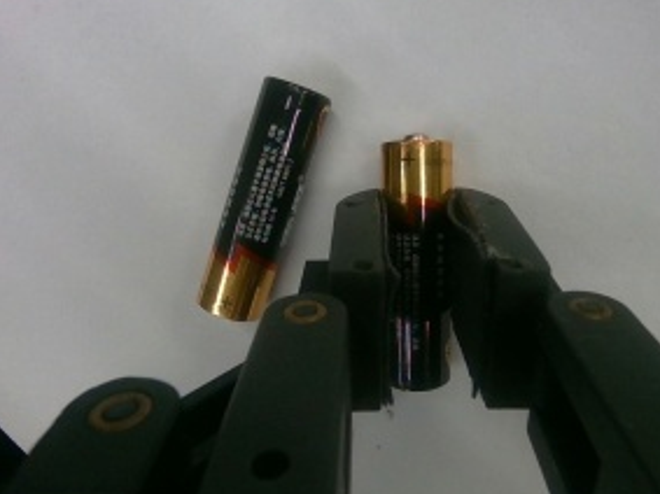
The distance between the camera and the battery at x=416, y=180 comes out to 89 mm.
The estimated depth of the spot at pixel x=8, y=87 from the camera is 127 mm.
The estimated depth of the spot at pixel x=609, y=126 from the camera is 98 mm.
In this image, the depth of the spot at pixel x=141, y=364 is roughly 129 mm.
